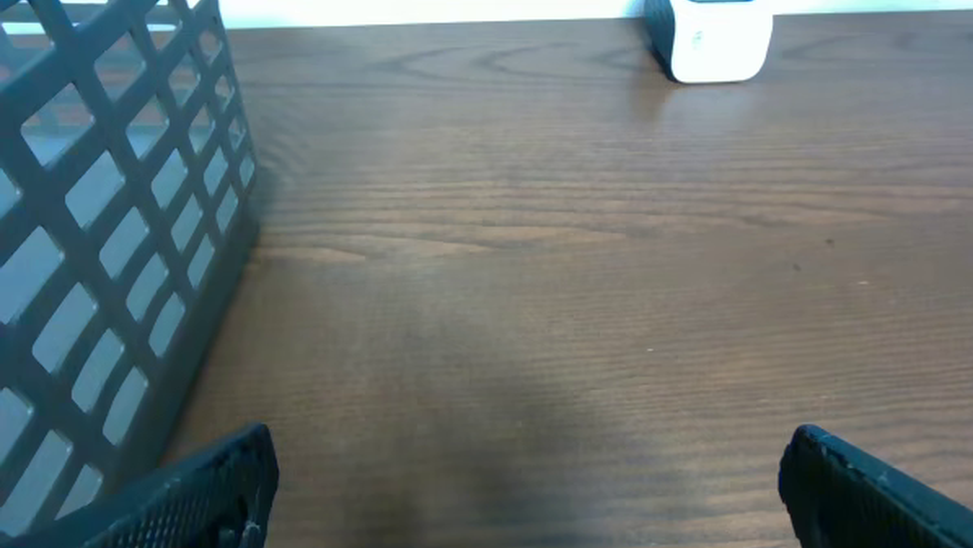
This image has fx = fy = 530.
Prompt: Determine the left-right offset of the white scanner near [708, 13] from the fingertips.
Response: right: 5.8 in

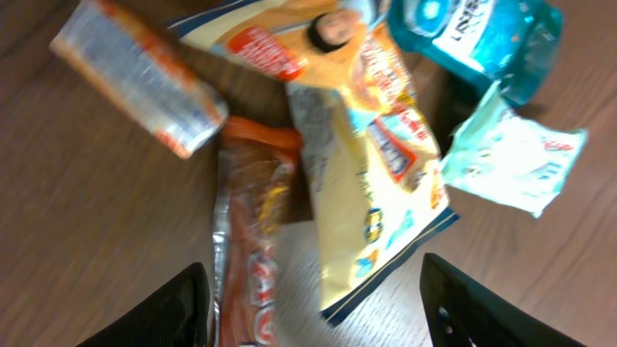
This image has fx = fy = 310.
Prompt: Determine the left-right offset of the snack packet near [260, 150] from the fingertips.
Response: left: 1.2 in

